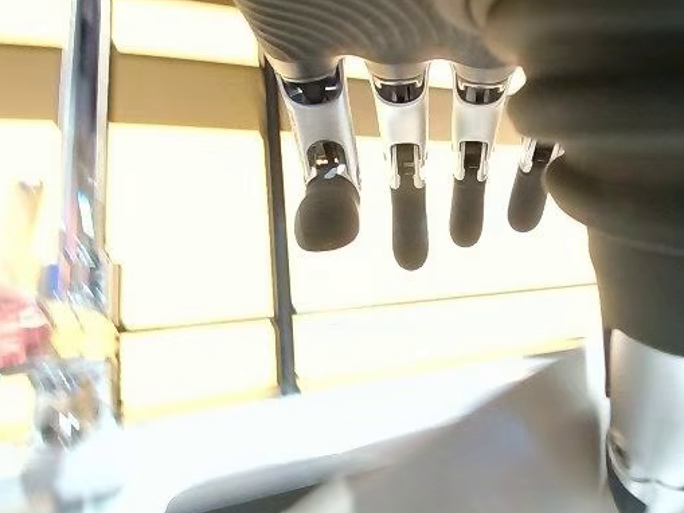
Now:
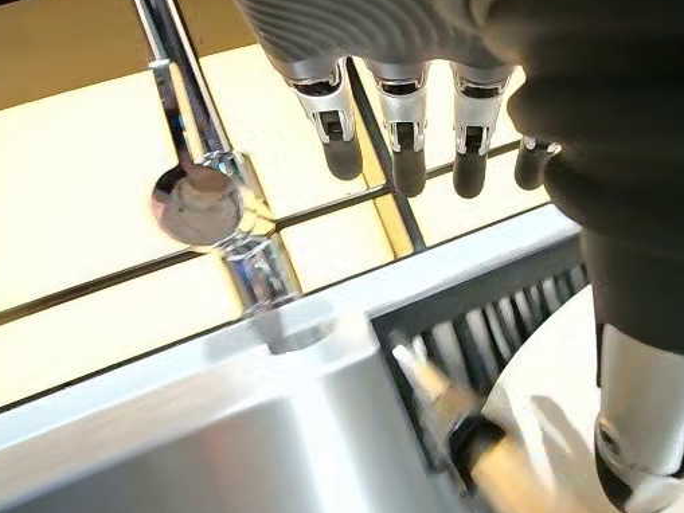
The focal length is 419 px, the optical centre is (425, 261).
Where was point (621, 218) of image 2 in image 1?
on the gripper
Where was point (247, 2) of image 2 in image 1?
on the gripper
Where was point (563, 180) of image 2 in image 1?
on the gripper
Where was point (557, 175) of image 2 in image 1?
on the gripper
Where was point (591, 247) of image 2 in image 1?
on the gripper
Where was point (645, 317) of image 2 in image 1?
on the gripper
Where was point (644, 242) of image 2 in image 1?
on the gripper
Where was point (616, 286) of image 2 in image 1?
on the gripper
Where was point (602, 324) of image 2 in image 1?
on the gripper
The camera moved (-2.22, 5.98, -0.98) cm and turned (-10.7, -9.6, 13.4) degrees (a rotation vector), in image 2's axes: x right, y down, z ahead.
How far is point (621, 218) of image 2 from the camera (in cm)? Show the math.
In image 1: it moves with the camera, so can't triangulate
Depth by eye ~ 6.0 cm
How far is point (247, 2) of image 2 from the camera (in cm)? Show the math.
In image 1: it moves with the camera, so can't triangulate
Depth by eye ~ 7.8 cm
